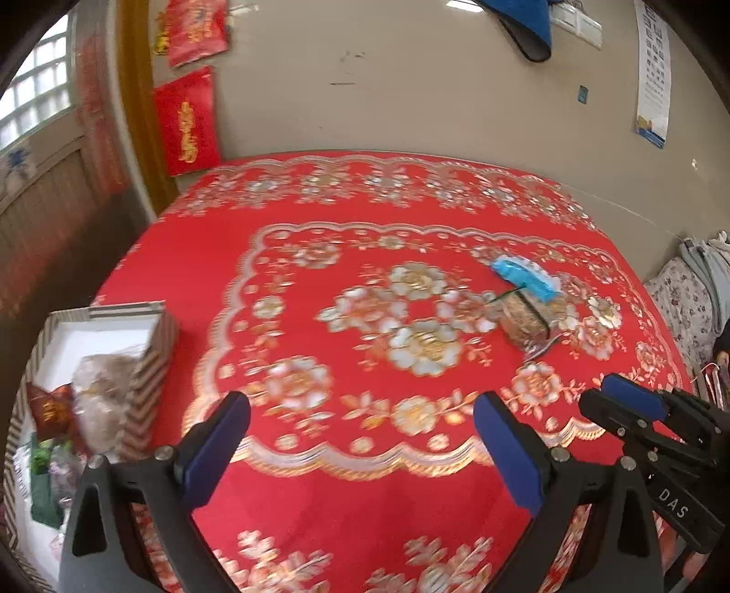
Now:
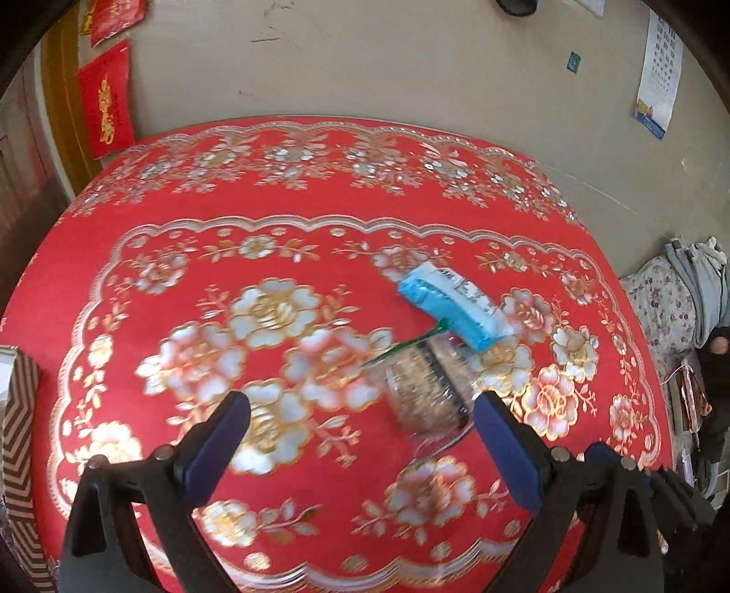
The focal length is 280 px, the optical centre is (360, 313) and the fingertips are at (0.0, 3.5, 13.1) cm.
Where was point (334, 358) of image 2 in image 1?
[465, 306]
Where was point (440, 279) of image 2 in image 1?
[517, 260]
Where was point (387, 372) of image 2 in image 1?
[503, 306]
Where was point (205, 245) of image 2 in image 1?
[349, 239]
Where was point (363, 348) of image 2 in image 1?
[480, 300]
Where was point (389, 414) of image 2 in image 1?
[504, 335]
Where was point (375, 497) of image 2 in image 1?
[507, 385]
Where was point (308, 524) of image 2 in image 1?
[471, 406]
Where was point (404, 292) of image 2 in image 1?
[496, 269]
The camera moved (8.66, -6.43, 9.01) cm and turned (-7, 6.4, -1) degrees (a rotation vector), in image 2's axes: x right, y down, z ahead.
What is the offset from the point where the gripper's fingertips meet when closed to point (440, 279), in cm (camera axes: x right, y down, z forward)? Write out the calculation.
Match in image 1: (517, 260)
Lens distortion: too large to triangulate
Depth ≈ 18.4 cm
Right of the camera ≈ 5.4 cm
Down from the camera ≈ -2.3 cm
From the fingertips = (right, down, depth) - fingertips = (5.4, -2.3, 18.4) - (0.0, 3.5, 13.1) = (5.4, -5.8, 5.3) cm
Would the fingertips close on that exact spot? no
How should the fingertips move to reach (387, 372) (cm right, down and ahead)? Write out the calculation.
Match in image 1: (503, 306)
Lens distortion: small
With the camera's turn undone = (503, 306) rotated by (7, -6.4, 1) degrees = (467, 275)
Disparity in y = 275 - 372 = -97 px
Pixels from centre = 275 - 313 = -38 px
Depth = (focal length · move down - pixels from centre · move ahead) / disparity = (280 · (-6.43) - (-38) · 9.01) / (-97) = (-1800.4 - (-342.38)) / (-97) = -1458.02 / (-97) = 15.0 cm
Right of the camera = (x - centre x) · depth / focal length = (387 - 360) · 15.0 / 280 = 1.4 cm
Down from the camera = (y - centre y) · depth / focal length = (372 - 313) · 15.0 / 280 = 3.2 cm
From the fingertips = (right, down, depth) - fingertips = (1.4, 3.2, 15.0) - (0.0, 3.5, 13.1) = (1.4, -0.3, 1.9) cm
Would the fingertips close on that exact spot? no
